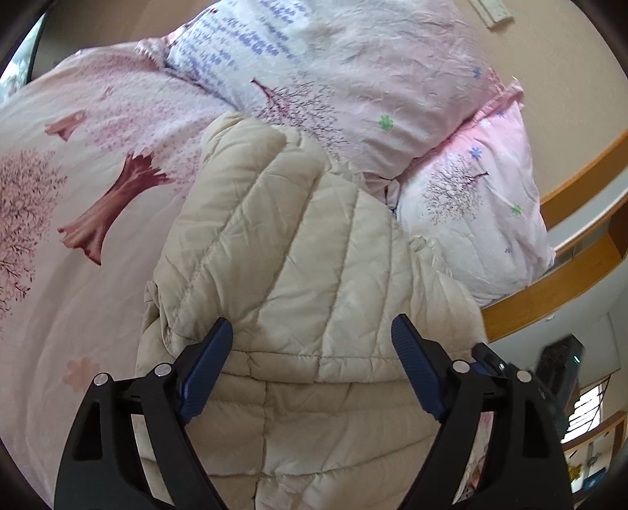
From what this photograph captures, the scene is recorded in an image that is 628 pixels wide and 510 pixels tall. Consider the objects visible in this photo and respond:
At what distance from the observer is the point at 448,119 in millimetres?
298

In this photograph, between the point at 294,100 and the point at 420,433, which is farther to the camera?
the point at 294,100

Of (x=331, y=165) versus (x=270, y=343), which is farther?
(x=331, y=165)

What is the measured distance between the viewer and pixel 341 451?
117 millimetres

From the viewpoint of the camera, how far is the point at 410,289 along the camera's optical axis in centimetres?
18.5

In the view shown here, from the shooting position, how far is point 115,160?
126 millimetres

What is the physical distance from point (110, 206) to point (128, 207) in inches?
0.54

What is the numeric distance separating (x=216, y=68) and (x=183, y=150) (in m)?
0.134

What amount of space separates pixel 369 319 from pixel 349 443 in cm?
8.9

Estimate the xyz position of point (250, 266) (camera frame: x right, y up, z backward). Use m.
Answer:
(-0.033, -0.006, -0.125)

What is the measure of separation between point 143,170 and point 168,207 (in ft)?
0.129

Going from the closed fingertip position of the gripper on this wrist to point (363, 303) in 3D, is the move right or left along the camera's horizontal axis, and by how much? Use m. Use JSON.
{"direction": "right", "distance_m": 0.034}

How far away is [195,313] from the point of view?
0.099 meters

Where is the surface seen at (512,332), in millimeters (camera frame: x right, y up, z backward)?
(1490, -574, -1277)

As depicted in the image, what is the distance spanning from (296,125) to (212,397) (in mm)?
283

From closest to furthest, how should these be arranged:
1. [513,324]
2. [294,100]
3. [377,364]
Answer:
1. [377,364]
2. [294,100]
3. [513,324]

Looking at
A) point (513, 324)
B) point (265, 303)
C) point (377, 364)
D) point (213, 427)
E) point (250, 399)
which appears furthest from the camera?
point (513, 324)

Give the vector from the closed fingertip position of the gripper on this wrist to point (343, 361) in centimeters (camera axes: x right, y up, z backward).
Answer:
(1.9, -3.1, -0.9)

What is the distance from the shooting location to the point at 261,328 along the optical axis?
0.402 ft

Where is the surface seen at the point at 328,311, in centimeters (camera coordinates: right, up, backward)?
(0.9, -3.4, -14.6)

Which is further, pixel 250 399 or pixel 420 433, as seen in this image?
pixel 420 433

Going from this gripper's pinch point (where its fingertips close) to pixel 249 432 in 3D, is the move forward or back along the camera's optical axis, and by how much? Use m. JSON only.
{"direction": "back", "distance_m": 0.037}

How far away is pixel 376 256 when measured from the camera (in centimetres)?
18.2

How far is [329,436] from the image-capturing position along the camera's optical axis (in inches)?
4.69

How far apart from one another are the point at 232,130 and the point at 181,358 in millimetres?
161

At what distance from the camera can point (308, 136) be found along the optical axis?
0.815 feet

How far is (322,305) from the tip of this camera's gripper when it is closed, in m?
0.016
